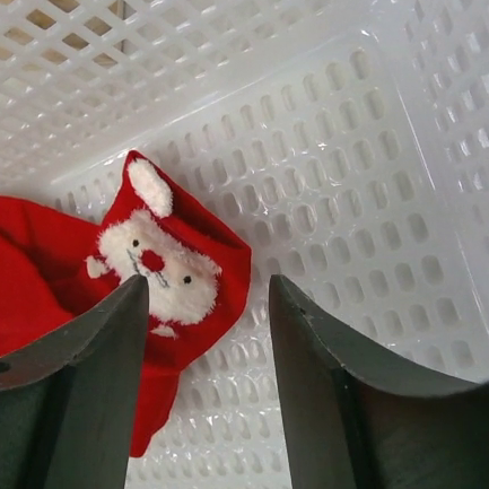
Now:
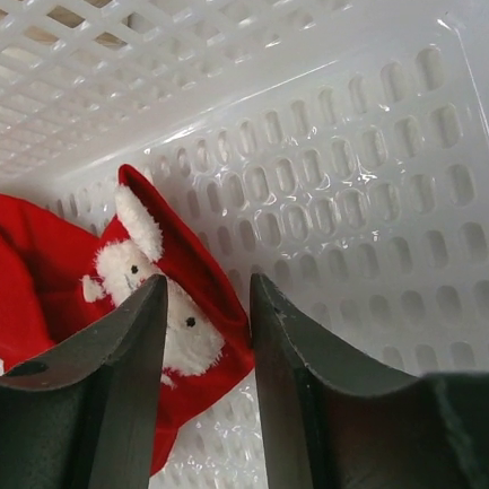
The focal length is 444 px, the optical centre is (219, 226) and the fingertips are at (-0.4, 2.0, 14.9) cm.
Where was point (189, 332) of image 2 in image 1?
[186, 288]
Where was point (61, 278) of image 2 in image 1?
[63, 266]
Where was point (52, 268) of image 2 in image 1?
[53, 258]
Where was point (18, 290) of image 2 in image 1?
[23, 278]
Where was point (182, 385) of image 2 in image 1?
[183, 333]
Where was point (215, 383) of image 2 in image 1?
[211, 328]
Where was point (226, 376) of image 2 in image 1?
[221, 322]
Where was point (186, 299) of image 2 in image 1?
[184, 262]
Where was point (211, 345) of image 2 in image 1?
[206, 296]
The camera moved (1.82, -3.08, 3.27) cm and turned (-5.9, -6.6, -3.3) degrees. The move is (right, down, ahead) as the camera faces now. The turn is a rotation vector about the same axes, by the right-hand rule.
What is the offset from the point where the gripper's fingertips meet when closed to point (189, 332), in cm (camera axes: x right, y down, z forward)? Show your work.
Same point in image 1: (186, 288)
Lens distortion: small
Without the rotation = (186, 288) rotated by (5.9, 6.6, 3.3) degrees = (235, 241)
Parallax in y = 241 - 332 = -91 px
Pixels from centre = 241 - 226 = 15 px
Depth = (focal length * move down - pixels from centre * move ahead) / parallax = (444 * (-3.08) - 15 * 3.27) / (-91) = (-1367.52 - 49.05) / (-91) = -1416.57 / (-91) = 15.6 cm
Right of the camera = (x - centre x) * depth / focal length = (189 - 219) * 15.6 / 444 = -1.1 cm
Down from the camera = (y - centre y) * depth / focal length = (332 - 226) * 15.6 / 444 = 3.7 cm
Offset = (right, down, depth) - fingertips = (-1.1, 3.7, 15.6) - (-0.4, 2.0, 14.9) = (-0.7, 1.7, 0.7) cm
Is that point where the fingertips would close? maybe
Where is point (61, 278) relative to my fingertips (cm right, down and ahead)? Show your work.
Same point in image 1: (63, 266)
Lens distortion: small
Without the rotation = (63, 266) rotated by (5.9, 6.6, 3.3) degrees = (118, 212)
Parallax in y = 212 - 278 = -66 px
Pixels from centre = 212 - 226 = -14 px
Depth = (focal length * move down - pixels from centre * move ahead) / parallax = (444 * (-3.08) - (-14) * 3.27) / (-66) = (-1367.52 - (-45.78)) / (-66) = -1321.74 / (-66) = 20.0 cm
Right of the camera = (x - centre x) * depth / focal length = (61 - 219) * 20.0 / 444 = -7.1 cm
Down from the camera = (y - centre y) * depth / focal length = (278 - 226) * 20.0 / 444 = 2.3 cm
Offset = (right, down, depth) - fingertips = (-7.1, 2.3, 20.0) - (-0.4, 2.0, 14.9) = (-6.7, 0.3, 5.1) cm
Is that point where the fingertips would close? no
